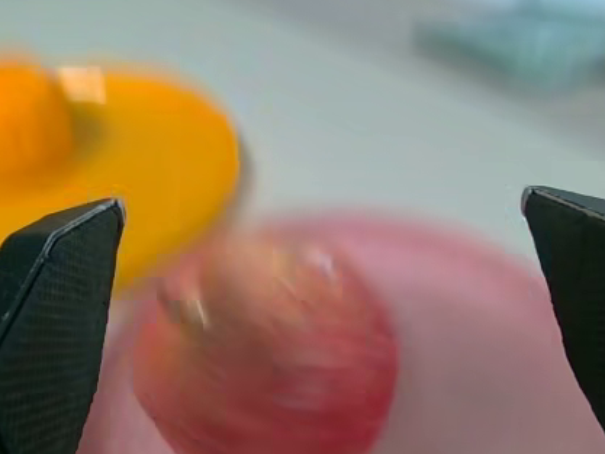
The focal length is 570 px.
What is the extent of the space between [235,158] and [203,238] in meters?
0.067

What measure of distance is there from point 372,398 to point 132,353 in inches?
3.50

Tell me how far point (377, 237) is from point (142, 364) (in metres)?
0.123

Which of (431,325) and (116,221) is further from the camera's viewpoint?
(431,325)

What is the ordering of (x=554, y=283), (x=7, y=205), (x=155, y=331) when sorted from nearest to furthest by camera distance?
1. (x=554, y=283)
2. (x=155, y=331)
3. (x=7, y=205)

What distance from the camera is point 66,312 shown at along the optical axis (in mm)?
74

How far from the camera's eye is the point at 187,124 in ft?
1.159

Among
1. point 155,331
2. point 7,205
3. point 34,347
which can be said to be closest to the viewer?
point 34,347

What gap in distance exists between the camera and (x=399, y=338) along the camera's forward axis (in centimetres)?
23.1

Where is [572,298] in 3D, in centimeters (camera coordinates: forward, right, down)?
(9.0, 4.1, 1.1)

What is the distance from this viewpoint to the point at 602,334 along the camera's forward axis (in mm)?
83

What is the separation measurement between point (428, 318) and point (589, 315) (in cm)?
15.8

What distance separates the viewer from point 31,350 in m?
0.065

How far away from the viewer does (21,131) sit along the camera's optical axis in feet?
0.921

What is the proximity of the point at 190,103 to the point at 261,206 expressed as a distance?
104mm

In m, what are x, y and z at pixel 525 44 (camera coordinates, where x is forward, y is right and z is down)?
(0.456, 0.177, -0.146)

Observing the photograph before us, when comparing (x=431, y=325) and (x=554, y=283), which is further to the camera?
(x=431, y=325)

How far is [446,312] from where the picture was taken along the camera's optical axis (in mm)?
244

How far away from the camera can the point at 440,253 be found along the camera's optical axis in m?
0.270

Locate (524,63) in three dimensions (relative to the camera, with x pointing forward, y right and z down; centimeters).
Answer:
(43.9, 16.9, -12.5)

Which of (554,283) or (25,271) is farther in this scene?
(554,283)

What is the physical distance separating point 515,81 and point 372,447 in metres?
0.326

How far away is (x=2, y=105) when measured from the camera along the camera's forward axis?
27.7 cm
